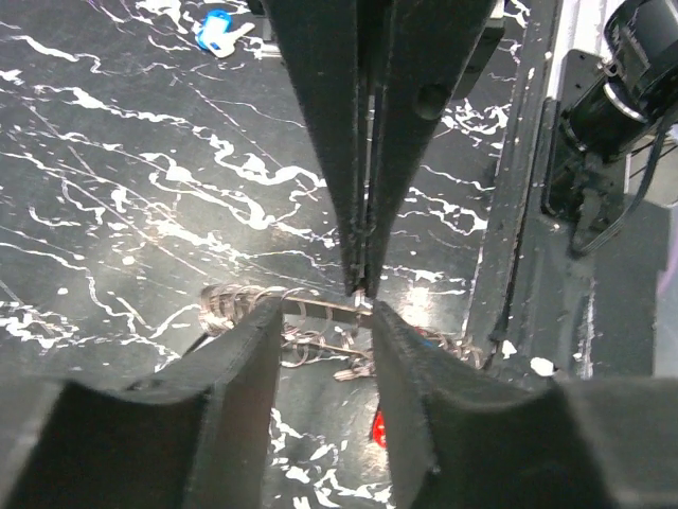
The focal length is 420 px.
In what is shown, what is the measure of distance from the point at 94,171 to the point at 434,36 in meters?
0.324

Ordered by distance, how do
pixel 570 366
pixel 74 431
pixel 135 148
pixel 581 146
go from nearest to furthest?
pixel 74 431, pixel 570 366, pixel 135 148, pixel 581 146

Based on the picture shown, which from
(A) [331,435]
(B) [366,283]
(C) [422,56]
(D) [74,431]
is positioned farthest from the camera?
(A) [331,435]

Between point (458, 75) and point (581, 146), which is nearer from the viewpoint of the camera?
point (458, 75)

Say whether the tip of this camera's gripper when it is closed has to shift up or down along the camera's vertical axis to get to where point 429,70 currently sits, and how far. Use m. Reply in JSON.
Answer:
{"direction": "up", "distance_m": 0.060}

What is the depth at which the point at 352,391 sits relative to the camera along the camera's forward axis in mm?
293

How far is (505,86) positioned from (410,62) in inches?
14.49

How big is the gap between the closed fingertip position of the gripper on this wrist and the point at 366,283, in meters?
0.017

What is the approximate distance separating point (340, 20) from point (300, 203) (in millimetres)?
253

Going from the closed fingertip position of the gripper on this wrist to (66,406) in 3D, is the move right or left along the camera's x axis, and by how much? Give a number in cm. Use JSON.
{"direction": "left", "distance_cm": 1.9}

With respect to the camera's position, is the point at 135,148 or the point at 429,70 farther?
the point at 135,148

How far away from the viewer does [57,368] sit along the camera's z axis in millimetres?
279

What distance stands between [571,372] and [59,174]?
0.429m

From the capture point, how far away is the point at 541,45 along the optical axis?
1.420ft

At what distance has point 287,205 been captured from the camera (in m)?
0.336

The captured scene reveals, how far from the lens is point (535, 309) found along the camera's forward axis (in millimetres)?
331

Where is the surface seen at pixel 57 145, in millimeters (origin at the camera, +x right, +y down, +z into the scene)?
(-223, -91, 335)

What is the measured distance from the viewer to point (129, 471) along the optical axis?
0.042 meters

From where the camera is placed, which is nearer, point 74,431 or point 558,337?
point 74,431

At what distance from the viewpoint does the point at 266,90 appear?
373mm

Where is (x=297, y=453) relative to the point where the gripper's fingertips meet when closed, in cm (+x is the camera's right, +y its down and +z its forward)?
(-2.1, 11.2, 12.6)

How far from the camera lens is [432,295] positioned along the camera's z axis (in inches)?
12.71

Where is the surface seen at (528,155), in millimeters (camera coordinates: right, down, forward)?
(183, -95, 383)

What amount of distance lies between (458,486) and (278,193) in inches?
11.84

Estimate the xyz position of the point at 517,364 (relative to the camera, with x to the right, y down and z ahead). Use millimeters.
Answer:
(142, 81, 314)

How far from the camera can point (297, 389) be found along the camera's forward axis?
28.9 centimetres

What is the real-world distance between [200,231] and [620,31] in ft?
1.129
